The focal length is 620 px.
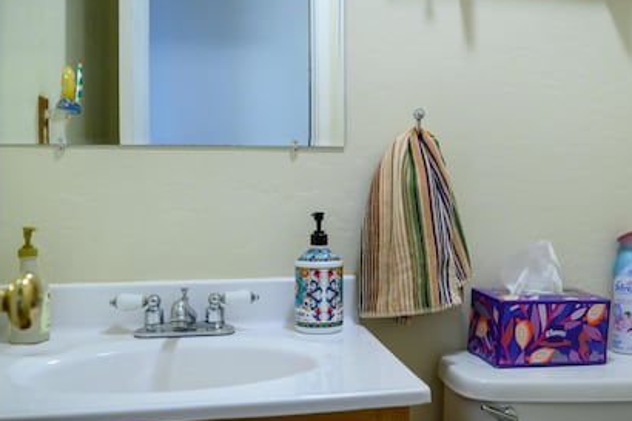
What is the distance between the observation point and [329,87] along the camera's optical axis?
1.22 meters

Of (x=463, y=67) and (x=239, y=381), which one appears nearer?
(x=239, y=381)

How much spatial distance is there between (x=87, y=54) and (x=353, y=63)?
1.66ft

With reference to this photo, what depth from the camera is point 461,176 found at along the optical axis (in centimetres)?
125

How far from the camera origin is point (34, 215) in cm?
118

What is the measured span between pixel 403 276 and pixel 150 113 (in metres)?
0.57

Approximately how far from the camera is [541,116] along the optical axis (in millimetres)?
1263

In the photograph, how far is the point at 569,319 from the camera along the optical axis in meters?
1.11

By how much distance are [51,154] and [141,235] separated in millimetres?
218

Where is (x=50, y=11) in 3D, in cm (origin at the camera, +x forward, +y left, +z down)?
(118, 50, -37)

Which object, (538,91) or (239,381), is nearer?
(239,381)

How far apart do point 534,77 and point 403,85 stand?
0.93 ft

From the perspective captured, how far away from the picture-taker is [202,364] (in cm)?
106

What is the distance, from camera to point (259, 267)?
47.9 inches

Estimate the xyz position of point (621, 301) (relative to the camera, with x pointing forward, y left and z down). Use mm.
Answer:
(1227, -623, 185)

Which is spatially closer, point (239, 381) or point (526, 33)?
point (239, 381)

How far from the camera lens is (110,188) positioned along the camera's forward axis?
1.19m

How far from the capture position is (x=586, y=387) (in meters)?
1.03

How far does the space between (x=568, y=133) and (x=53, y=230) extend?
1041 mm

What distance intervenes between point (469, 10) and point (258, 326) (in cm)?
76

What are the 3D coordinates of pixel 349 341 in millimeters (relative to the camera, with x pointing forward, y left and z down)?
(1053, -57, 221)
